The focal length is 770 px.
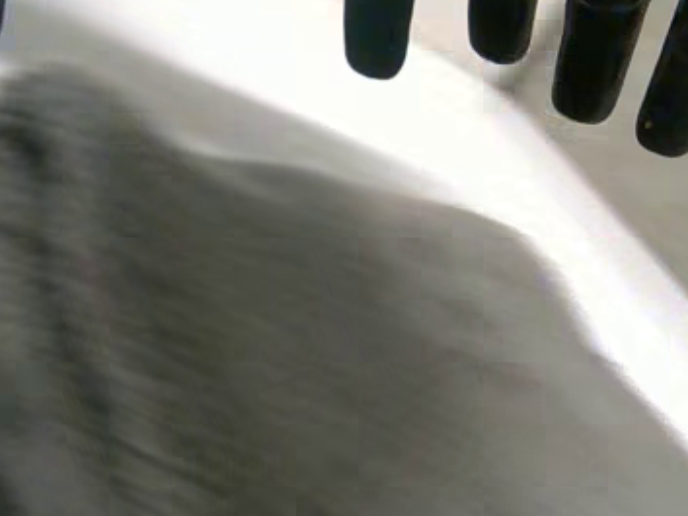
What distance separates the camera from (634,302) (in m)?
0.602

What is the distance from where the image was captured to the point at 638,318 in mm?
578

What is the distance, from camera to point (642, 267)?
27.74 inches

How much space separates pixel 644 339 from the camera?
0.547m

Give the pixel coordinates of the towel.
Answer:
(322,509)

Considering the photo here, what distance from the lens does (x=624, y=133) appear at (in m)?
0.818

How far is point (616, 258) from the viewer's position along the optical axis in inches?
26.53

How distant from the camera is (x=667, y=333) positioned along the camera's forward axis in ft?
1.938
